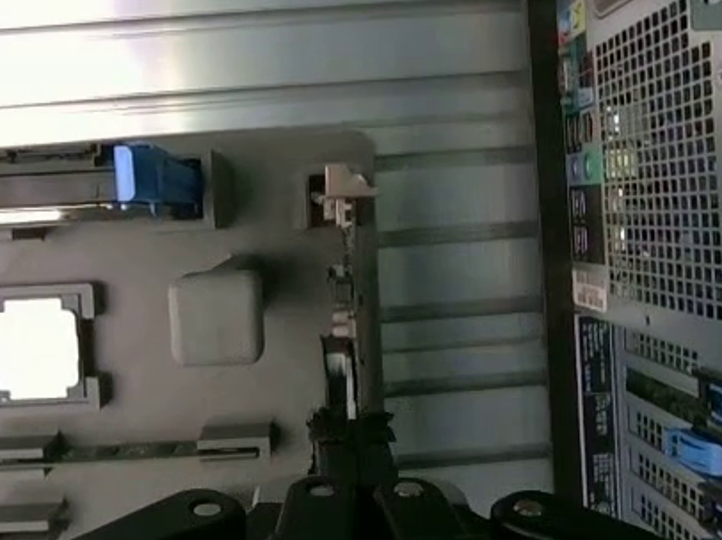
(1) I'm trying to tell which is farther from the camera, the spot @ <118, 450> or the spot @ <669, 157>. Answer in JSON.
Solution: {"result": "spot @ <118, 450>"}
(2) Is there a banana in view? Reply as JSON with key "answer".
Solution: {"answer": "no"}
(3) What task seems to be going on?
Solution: handling computer parts
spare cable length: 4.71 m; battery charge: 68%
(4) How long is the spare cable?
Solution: 4.71 m
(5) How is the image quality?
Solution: slightly blurry, with bright glare
